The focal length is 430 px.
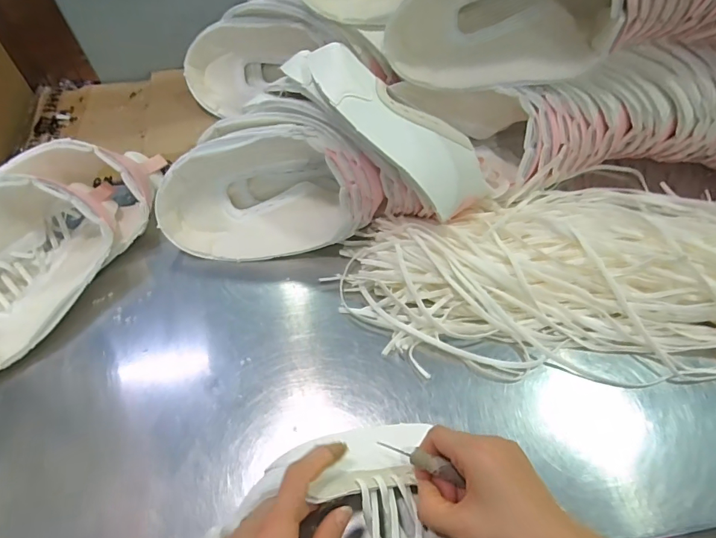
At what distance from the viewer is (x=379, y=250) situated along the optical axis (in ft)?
1.555

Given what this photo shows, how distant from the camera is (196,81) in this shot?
0.623 metres

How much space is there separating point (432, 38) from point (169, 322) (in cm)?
42.1

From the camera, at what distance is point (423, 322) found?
0.437 metres

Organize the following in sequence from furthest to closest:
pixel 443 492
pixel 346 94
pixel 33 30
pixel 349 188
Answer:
pixel 33 30 → pixel 349 188 → pixel 346 94 → pixel 443 492

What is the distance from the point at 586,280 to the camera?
1.437ft

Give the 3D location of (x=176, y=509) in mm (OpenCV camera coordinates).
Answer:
(-155, 205, 370)

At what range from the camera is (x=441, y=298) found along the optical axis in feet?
1.477

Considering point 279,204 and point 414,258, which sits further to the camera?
point 279,204

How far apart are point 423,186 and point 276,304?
202mm

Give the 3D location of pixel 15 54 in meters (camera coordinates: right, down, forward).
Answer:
(-0.512, -0.320, 0.647)

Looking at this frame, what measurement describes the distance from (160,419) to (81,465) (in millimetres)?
78

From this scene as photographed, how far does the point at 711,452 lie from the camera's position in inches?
15.54

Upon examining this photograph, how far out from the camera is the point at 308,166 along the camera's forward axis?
52.7 centimetres

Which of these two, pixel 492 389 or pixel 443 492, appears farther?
pixel 492 389

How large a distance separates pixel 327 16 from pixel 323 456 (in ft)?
1.525

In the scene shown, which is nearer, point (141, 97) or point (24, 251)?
point (24, 251)

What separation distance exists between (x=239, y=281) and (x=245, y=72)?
0.340 m

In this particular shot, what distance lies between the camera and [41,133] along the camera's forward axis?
24.73 inches

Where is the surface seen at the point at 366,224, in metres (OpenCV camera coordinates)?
(0.010, -0.050, 0.488)

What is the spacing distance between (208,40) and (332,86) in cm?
31.5

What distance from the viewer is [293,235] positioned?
0.507 m

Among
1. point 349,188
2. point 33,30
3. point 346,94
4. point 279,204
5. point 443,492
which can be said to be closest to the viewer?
point 443,492
